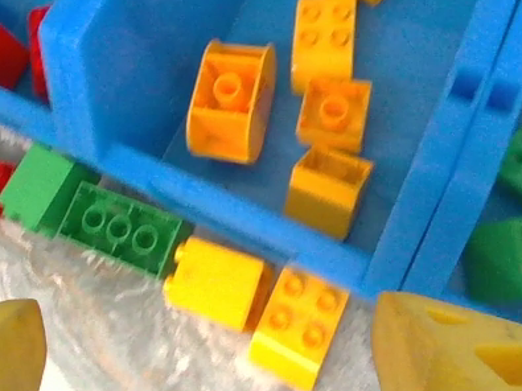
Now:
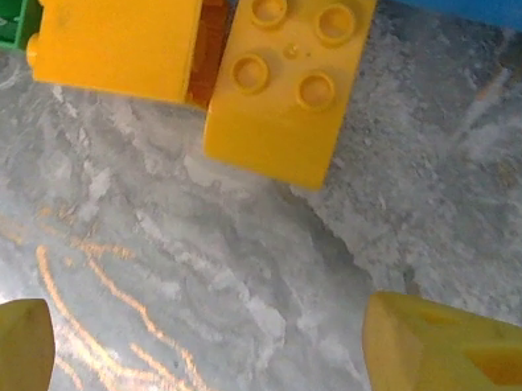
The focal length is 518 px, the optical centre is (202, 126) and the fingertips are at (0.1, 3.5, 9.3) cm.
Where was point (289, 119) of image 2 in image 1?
[296, 349]
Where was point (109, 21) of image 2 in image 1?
[210, 280]
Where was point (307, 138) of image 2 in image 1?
[304, 362]
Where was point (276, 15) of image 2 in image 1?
[297, 290]
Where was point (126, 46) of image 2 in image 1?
[217, 295]
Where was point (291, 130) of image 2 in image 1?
[296, 355]
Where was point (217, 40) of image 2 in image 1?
[264, 297]
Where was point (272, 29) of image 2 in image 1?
[294, 297]
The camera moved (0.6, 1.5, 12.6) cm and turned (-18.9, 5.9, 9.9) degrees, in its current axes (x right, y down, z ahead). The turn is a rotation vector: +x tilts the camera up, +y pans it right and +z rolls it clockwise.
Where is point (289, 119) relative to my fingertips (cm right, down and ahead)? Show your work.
Match in image 1: (296, 349)
Lens distortion: small
Corrected for the turn = (296, 349) rotated by (18.9, -5.9, -9.9) degrees = (256, 152)
Parallax in x = 256 − 289 = -33 px
Pixels from centre = 256 − 202 = 54 px
Depth = (focal length × move right − pixels from centre × move ahead) / parallax = (518 × 0.6 − 54 × 12.6) / (-33) = (310.8 − 680.4) / (-33) = -369.6 / (-33) = 11.2 cm
Right of the camera = (x − centre x) × depth / focal length = (289 − 202) × 11.2 / 518 = 1.9 cm
Down from the camera = (y − centre y) × depth / focal length = (119 − 126) × 11.2 / 518 = -0.2 cm
Offset = (right, down, depth) − fingertips = (1.9, -0.2, 11.2) − (0.1, 3.5, 9.3) = (1.8, -3.7, 1.9) cm
Between the fingers? no
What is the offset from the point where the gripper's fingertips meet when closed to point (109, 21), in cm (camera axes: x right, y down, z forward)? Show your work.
Match in image 1: (210, 280)
Lens distortion: small
Corrected for the turn = (210, 280) rotated by (18.9, -5.9, -9.9) degrees = (168, 107)
Parallax in y = 107 − 21 = 86 px
Pixels from centre = 107 − 126 = -19 px
Depth = (focal length × move down − pixels from centre × move ahead) / parallax = (518 × 1.5 − (-19) × 12.6) / 86 = (777 − (-239.4)) / 86 = 1016.4 / 86 = 11.8 cm
Right of the camera = (x − centre x) × depth / focal length = (109 − 202) × 11.8 / 518 = -2.1 cm
Down from the camera = (y − centre y) × depth / focal length = (21 − 126) × 11.8 / 518 = -2.4 cm
Offset = (right, down, depth) − fingertips = (-2.1, -2.4, 11.8) − (0.1, 3.5, 9.3) = (-2.2, -5.9, 2.5) cm
Between the fingers? no
